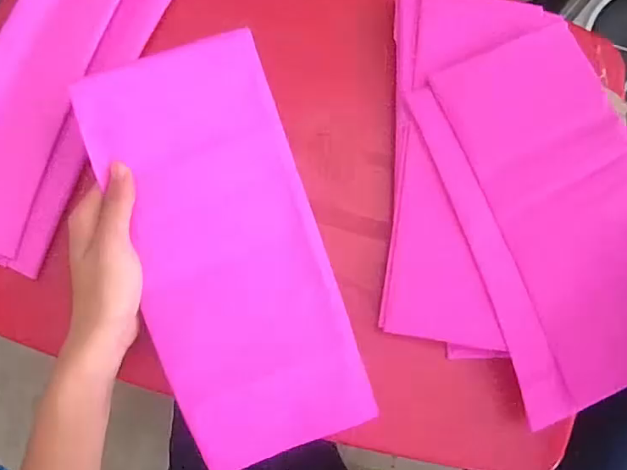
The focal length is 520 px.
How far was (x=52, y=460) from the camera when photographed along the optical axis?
31.1 centimetres

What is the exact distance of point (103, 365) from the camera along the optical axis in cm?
32.9

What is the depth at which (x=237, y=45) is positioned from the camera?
0.363 meters

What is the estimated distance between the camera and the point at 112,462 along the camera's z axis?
32.92 inches

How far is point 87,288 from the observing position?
314 mm

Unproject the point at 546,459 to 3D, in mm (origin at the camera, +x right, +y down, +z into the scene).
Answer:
(200, 184, 381)

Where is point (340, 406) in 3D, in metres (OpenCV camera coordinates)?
(0.021, 0.126, 0.369)

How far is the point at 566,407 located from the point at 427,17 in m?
0.331

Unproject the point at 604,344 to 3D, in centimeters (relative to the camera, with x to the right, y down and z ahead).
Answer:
(22.3, 7.8, 34.6)

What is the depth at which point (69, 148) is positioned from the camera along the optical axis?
395mm

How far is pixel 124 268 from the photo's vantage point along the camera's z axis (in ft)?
1.071

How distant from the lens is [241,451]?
0.354m

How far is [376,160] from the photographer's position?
442 millimetres
